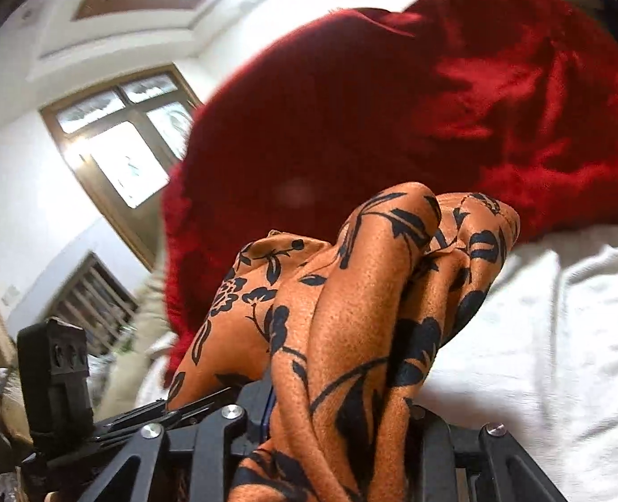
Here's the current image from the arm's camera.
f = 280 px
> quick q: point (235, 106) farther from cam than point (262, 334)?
Yes.
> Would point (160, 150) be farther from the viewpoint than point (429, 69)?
Yes.
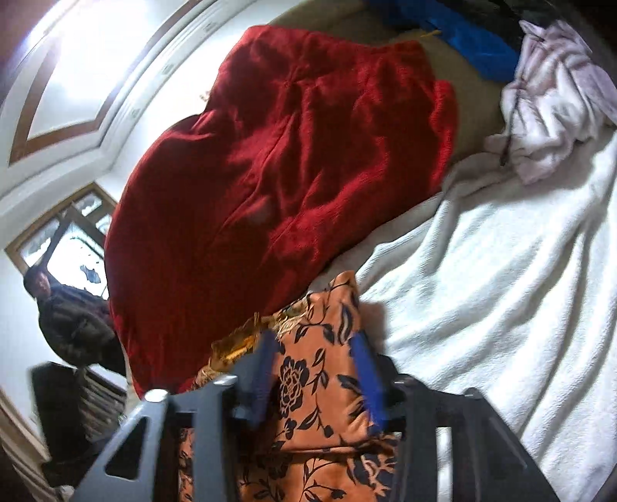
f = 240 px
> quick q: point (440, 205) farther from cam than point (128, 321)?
No.
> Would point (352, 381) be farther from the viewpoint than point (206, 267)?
No.
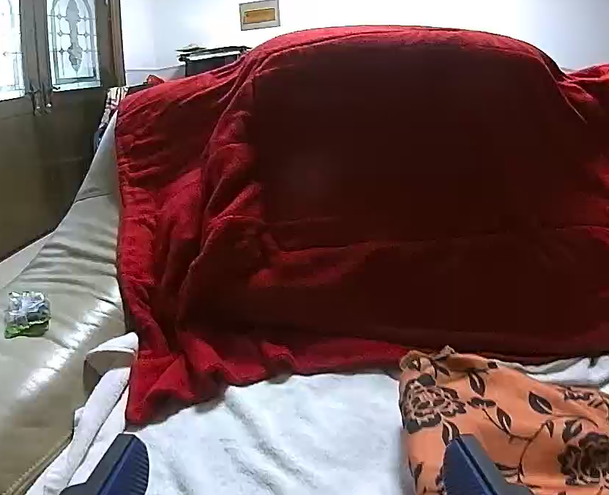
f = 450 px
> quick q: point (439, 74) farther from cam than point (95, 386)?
Yes.
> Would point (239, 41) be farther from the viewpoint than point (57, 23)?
Yes.
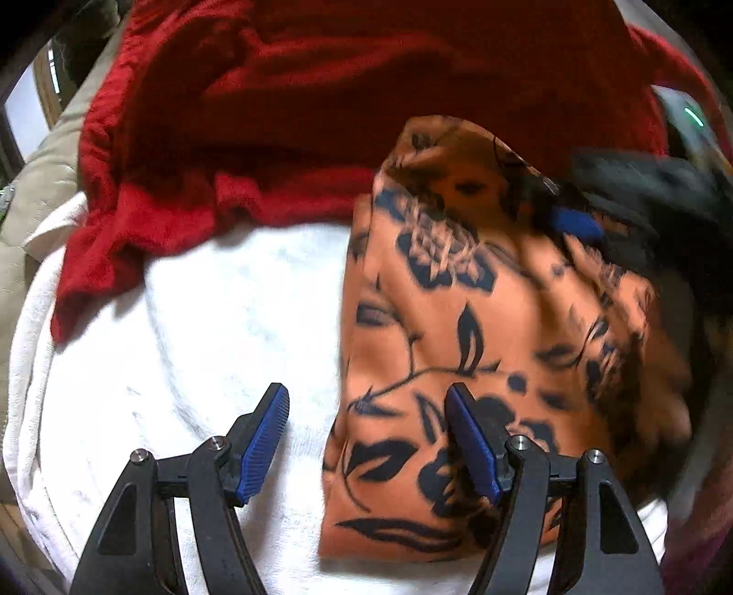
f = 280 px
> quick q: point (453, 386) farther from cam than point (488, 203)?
No.
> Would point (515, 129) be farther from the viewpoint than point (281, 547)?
Yes.
